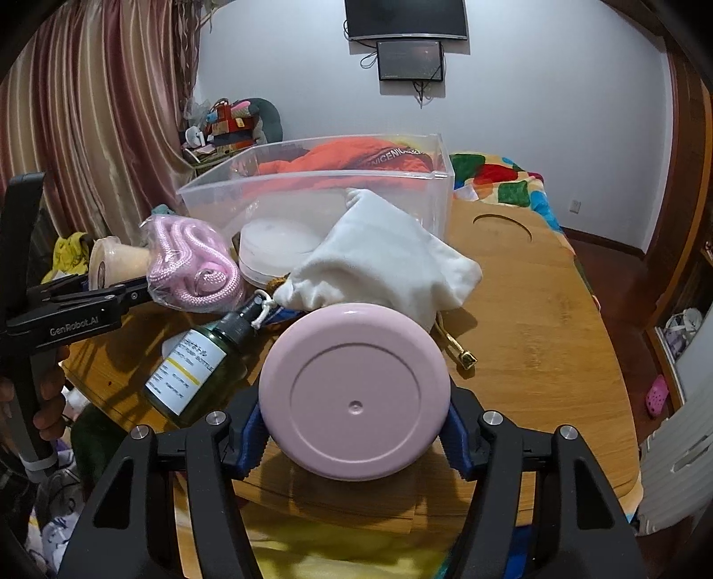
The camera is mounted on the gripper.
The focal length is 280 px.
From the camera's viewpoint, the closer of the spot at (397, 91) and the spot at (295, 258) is the spot at (295, 258).
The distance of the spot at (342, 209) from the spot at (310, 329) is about 14.6 centimeters.
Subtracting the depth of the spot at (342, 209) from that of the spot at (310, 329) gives -12.4 centimeters.
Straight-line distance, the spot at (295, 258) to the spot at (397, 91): 176.6 centimeters.
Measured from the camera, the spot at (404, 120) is 149.0 centimeters away.
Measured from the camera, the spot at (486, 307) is 18.1 centimeters away.
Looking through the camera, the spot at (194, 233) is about 17.8 centimeters away.
